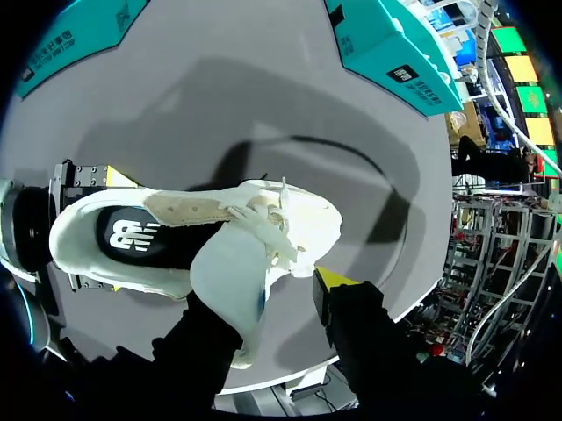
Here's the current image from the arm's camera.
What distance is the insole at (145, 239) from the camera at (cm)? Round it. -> 14
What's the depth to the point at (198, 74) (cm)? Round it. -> 18
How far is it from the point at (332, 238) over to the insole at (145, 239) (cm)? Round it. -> 19
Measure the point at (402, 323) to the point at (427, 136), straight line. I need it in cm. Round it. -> 265
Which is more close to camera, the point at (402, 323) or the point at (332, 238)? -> point at (332, 238)
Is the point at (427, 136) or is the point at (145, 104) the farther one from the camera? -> point at (427, 136)
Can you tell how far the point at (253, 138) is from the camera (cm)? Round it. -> 22
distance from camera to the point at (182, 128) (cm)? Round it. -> 18
